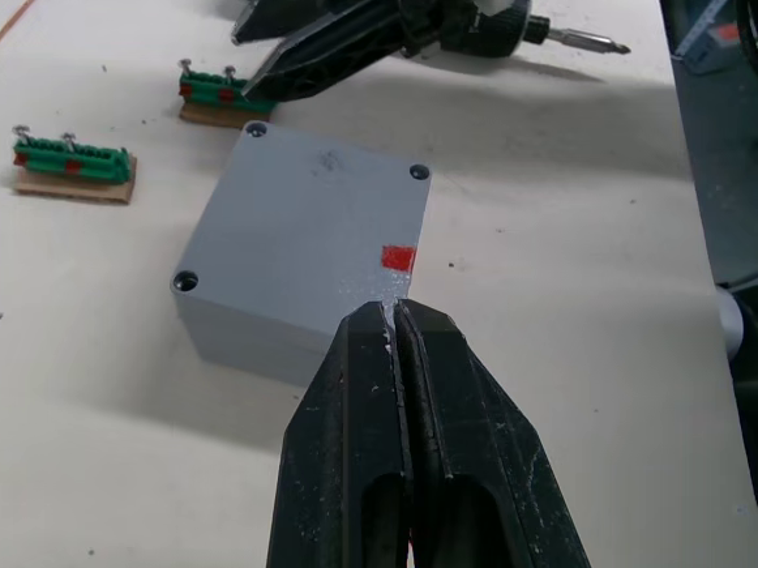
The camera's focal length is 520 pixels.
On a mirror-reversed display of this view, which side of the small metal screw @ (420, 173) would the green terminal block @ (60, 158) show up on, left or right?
Right.
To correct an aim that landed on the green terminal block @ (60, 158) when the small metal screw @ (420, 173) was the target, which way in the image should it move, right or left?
Right.
